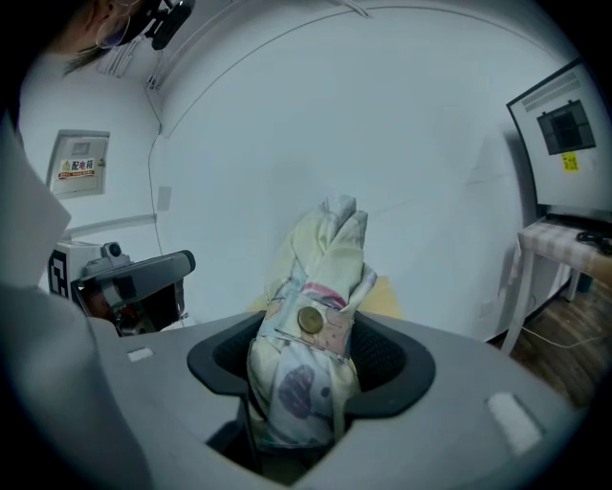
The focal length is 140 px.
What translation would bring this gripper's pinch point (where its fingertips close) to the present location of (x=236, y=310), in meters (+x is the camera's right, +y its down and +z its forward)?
(-0.451, 0.387, 0.727)

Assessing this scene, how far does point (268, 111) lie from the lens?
50.4 cm

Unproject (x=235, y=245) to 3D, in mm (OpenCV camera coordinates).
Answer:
(-376, 13, 713)

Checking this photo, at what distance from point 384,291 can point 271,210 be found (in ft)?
1.763

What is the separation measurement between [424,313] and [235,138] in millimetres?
1193

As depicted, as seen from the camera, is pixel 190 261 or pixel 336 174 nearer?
pixel 190 261

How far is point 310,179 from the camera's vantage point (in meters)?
0.529

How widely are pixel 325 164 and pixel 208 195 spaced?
65.9 centimetres

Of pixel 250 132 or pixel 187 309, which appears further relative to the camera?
pixel 187 309

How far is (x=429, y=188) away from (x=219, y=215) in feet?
3.150

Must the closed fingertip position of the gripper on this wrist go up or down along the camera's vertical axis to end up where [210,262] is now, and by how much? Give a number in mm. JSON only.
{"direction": "down", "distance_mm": 72}

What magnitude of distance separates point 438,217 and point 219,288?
1.194m

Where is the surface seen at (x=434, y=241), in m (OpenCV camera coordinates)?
(0.468, -0.005, 0.428)

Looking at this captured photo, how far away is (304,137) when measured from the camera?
0.494 meters

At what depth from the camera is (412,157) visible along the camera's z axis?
0.393 metres

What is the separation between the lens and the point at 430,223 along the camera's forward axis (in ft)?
1.383

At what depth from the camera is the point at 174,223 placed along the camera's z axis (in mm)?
883

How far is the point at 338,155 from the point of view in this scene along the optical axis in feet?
1.563

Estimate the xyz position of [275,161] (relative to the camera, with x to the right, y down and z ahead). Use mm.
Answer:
(-131, -343, 551)

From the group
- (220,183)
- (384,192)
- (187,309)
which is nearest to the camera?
(384,192)

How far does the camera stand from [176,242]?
923 mm

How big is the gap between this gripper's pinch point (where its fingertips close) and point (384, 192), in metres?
0.503

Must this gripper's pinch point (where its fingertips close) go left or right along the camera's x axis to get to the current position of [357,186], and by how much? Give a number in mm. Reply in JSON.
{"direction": "right", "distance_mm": 186}

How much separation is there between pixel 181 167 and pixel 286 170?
847 mm

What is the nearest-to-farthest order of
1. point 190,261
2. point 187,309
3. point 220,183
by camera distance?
point 190,261 → point 220,183 → point 187,309

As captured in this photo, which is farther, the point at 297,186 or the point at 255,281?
the point at 255,281

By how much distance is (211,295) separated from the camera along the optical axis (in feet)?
2.896
